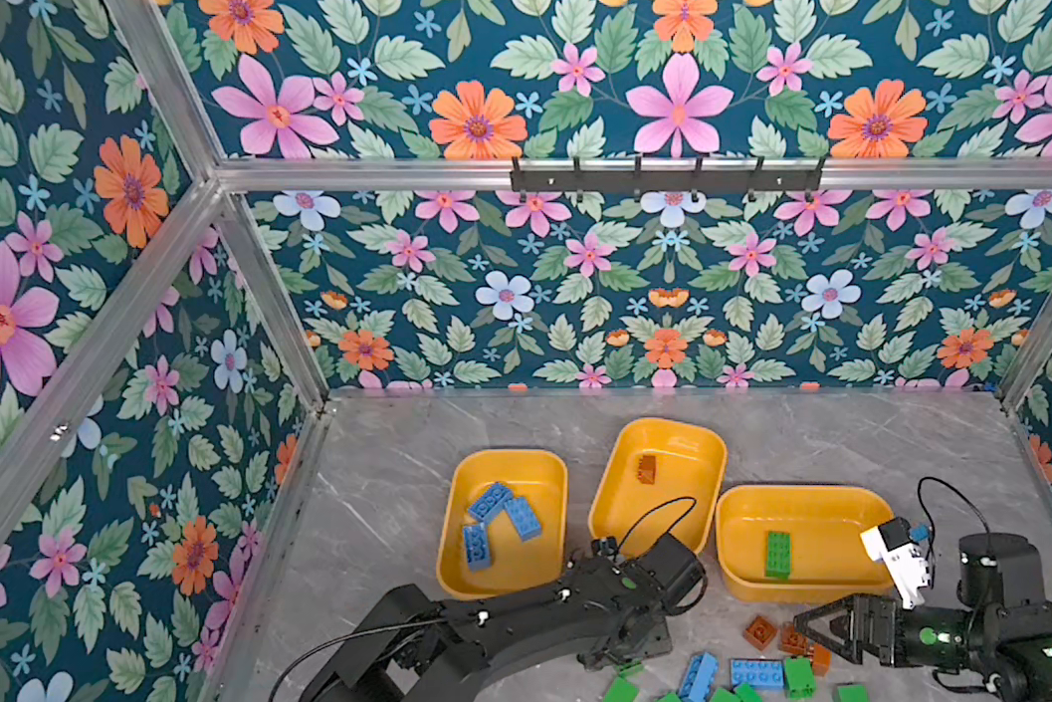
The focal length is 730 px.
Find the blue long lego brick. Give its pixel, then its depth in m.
(499, 494), 1.064 m
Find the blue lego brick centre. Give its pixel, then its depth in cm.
(699, 668), 89.4 cm
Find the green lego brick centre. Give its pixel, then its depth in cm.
(798, 673), 89.6 cm
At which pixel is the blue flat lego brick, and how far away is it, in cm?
(764, 671), 89.8 cm
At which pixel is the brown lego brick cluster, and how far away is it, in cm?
(759, 631), 94.2 cm
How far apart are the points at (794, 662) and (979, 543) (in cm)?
32.3
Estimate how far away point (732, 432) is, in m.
1.170
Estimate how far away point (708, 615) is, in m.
0.971
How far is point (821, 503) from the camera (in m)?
1.055
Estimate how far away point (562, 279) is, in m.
1.095
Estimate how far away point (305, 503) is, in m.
1.105
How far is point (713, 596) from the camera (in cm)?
98.4
